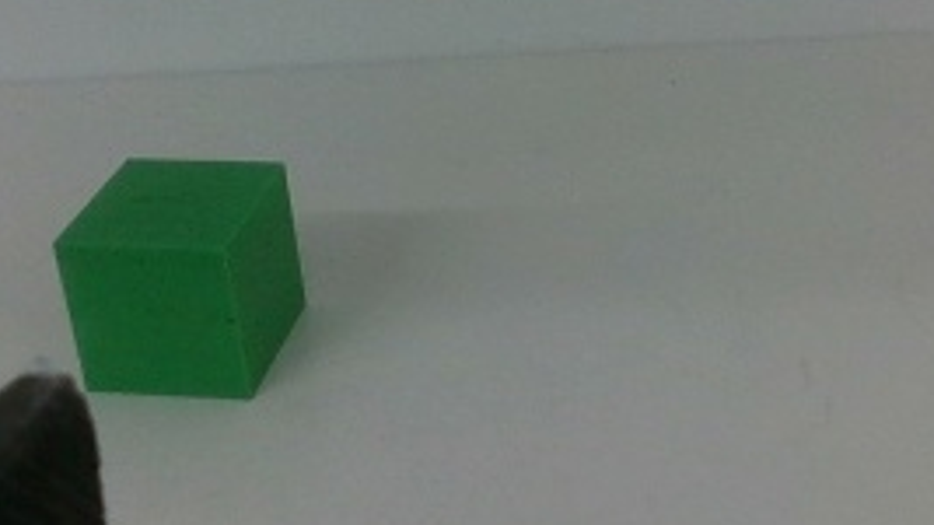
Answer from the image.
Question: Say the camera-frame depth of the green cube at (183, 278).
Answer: 17.5 inches

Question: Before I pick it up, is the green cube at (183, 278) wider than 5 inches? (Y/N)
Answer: N

